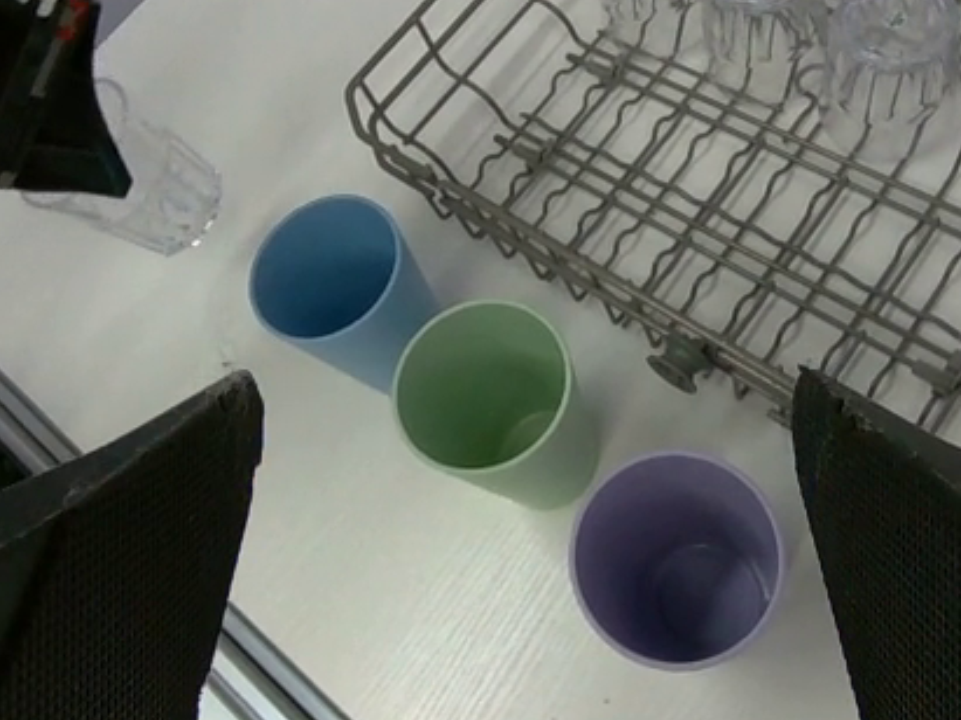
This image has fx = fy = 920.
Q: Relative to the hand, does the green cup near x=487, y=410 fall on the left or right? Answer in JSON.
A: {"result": "left"}
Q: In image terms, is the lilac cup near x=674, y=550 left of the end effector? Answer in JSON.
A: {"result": false}
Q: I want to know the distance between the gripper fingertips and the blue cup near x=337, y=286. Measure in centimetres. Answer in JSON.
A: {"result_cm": 40.6}
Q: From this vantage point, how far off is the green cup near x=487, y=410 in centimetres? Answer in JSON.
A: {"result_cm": 50.5}
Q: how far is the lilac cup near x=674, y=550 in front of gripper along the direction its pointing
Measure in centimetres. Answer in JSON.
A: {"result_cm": 11.5}
